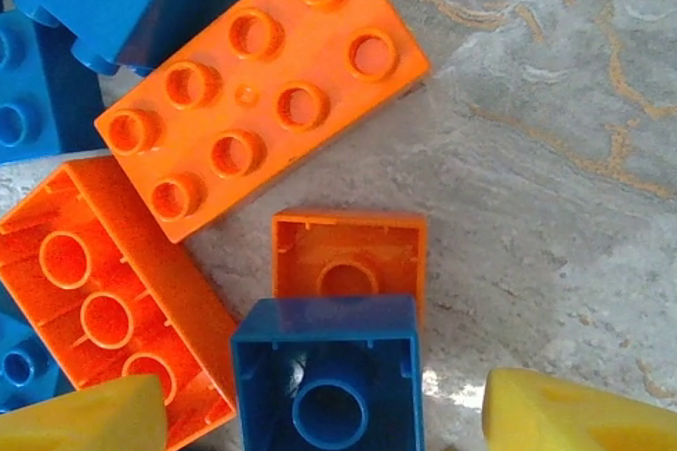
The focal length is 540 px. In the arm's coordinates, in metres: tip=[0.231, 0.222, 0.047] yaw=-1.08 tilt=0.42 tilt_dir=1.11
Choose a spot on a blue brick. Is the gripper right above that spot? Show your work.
Blue brick: pixel (326, 368)
Spot straight below the gripper: (324, 397)
Offset right in the image ≈ -0.001 m
Offset up in the image ≈ 0.004 m
Image right, in the arm's axes = (cos(yaw), sin(yaw)) = (cos(-1.08), sin(-1.08)) = (0.471, -0.882)
Image up, in the arm's axes = (-sin(yaw), cos(yaw)) = (0.882, 0.471)
Move = offset right × image right + offset up × image up = -0.001 × (0.471, -0.882) + 0.004 × (0.882, 0.471) = (0.003, 0.003) m
Target = tip + move = (0.231, 0.222) + (0.003, 0.003) = (0.234, 0.225) m
Distance to move = √(0.003² + 0.003²) = 0.004 m
Lined up (within 0.02 m)? 0.004 < 0.02, so yes
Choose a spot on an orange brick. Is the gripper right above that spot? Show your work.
Orange brick: pixel (314, 47)
Spot straight below the gripper: (324, 397)
Offset right in the image ≈ -0.005 m
Offset up in the image ≈ 0.061 m
Image right, in the arm's axes = (cos(yaw), sin(yaw)) = (cos(-1.08), sin(-1.08)) = (0.471, -0.882)
Image up, in the arm's axes = (-sin(yaw), cos(yaw)) = (0.882, 0.471)
Move = offset right × image right + offset up × image up = -0.005 × (0.471, -0.882) + 0.061 × (0.882, 0.471) = (0.051, 0.033) m
Target = tip + move = (0.231, 0.222) + (0.051, 0.033) = (0.282, 0.255) m
Distance to move = √(0.051² + 0.033²) = 0.061 m
Lined up (within 0.02 m)? 0.061 ≥ 0.02, so no
